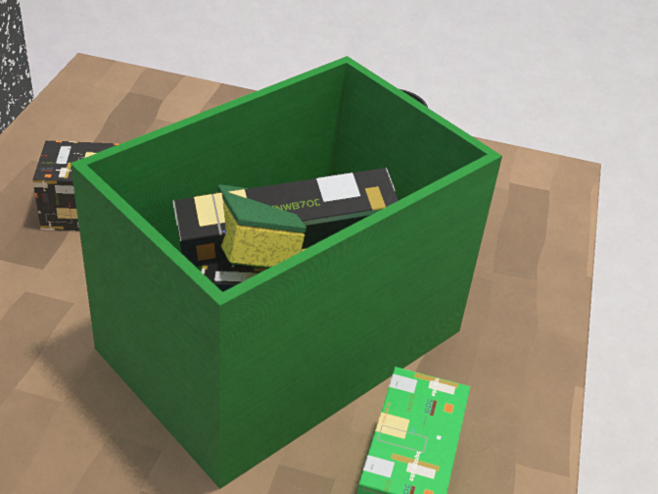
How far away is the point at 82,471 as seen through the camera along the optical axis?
2.619 ft

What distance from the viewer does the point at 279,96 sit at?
867mm

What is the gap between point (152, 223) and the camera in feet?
2.775

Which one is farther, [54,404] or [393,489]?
[54,404]

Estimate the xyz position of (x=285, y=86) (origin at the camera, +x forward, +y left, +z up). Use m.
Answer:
(0.865, 0.040, 0.147)

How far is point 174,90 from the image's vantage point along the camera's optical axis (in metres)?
1.245

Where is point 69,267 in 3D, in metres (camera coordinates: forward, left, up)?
(0.982, 0.270, -0.021)

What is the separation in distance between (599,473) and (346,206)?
1.312 meters

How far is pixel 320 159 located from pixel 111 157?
0.258m

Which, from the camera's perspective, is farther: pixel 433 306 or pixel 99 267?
pixel 433 306

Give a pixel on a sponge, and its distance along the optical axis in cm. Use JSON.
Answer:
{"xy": [258, 230], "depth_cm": 76.5}

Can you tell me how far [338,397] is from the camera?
85.1 centimetres

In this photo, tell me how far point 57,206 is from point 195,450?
0.339 metres

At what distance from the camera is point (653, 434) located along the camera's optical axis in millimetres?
1988

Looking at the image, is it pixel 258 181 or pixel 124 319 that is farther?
pixel 258 181

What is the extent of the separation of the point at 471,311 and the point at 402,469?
28.1 centimetres

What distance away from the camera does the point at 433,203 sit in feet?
2.537

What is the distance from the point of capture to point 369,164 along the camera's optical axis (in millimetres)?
942
